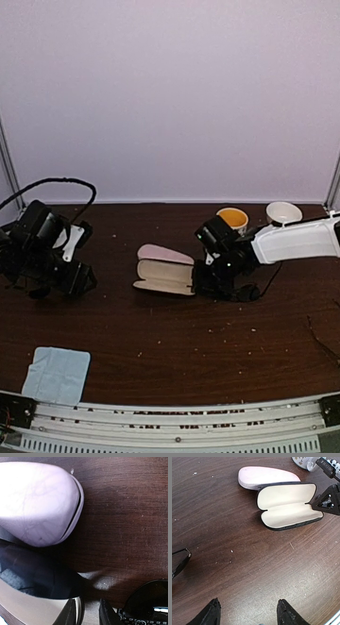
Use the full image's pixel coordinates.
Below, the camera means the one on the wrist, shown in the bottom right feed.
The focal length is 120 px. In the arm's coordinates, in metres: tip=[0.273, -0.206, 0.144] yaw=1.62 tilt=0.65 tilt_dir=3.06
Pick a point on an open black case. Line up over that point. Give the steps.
Open black case: at (290, 506)
Going straight down, the gripper lands at: (241, 586)
Gap right in the picture: about 0.108 m
Gap up in the picture: about 0.173 m
Picture right, in the arm's axes = (cos(yaw), sin(yaw)) = (cos(1.62), sin(1.62)) = (-0.049, 0.999)
Picture up, in the arm's axes = (-sin(yaw), cos(yaw)) = (-0.999, -0.049)
Move = gap right * picture right + gap up * picture up = 0.108 * (-0.049, 0.999) + 0.173 * (-0.999, -0.049) = (-0.178, 0.099) m
Goal = tip + move = (0.273, -0.206) + (-0.178, 0.099) = (0.095, -0.107) m
Distance to move = sqrt((-0.178)^2 + 0.099^2) = 0.204 m
Lined up to begin with (within 0.02 m)? 0.204 >= 0.02, so no
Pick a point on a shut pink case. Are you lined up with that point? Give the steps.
Shut pink case: at (267, 476)
Going straight down, the gripper lands at: (241, 586)
Gap right in the picture: about 0.050 m
Gap up in the picture: about 0.231 m
Picture right, in the arm's axes = (cos(yaw), sin(yaw)) = (cos(1.62), sin(1.62)) = (-0.049, 0.999)
Picture up, in the arm's axes = (-sin(yaw), cos(yaw)) = (-0.999, -0.049)
Move = gap right * picture right + gap up * picture up = 0.050 * (-0.049, 0.999) + 0.231 * (-0.999, -0.049) = (-0.233, 0.039) m
Goal = tip + move = (0.273, -0.206) + (-0.233, 0.039) = (0.040, -0.167) m
Distance to move = sqrt((-0.233)^2 + 0.039^2) = 0.236 m
Lined up (within 0.02 m)? 0.236 >= 0.02, so no
